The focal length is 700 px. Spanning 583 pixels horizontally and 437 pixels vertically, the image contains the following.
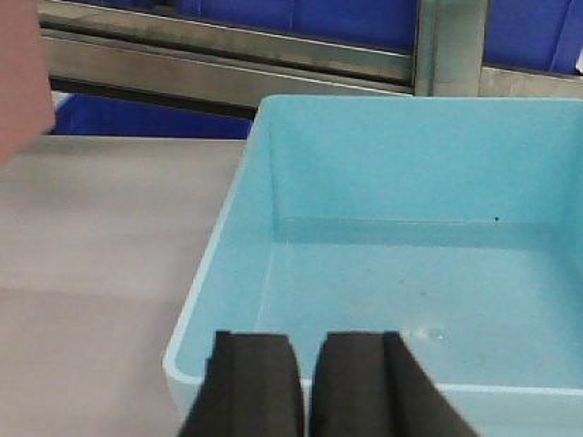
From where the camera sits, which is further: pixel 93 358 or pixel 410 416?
pixel 93 358

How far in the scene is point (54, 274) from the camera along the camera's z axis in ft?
1.632

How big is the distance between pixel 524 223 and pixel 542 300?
101 millimetres

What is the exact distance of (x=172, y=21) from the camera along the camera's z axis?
2.420 ft

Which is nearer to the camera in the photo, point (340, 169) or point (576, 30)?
point (340, 169)

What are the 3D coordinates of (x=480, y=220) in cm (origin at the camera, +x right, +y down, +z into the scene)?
(14.9, 0.2, 54.6)

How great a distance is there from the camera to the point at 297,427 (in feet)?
0.297

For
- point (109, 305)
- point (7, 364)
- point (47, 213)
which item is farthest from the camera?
point (47, 213)

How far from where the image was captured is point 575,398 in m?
0.238

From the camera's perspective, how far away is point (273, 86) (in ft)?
2.400

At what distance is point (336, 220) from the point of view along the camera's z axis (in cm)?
55.5

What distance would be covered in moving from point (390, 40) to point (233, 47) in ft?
0.559

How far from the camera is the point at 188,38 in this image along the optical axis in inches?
29.30

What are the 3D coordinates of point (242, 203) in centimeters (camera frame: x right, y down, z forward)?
(-2.8, -0.9, 40.0)

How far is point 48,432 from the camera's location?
369mm

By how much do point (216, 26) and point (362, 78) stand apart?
0.166m

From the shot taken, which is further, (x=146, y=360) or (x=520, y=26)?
(x=520, y=26)

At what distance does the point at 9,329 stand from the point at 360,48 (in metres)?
0.461

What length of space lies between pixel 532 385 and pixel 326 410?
32.5 centimetres

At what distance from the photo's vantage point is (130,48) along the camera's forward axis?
2.380 ft

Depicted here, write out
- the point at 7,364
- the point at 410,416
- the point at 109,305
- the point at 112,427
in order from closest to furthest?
the point at 410,416 → the point at 112,427 → the point at 7,364 → the point at 109,305

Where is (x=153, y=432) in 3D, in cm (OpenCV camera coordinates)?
(-7.1, 11.0, 36.7)

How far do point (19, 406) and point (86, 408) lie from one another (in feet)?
0.118
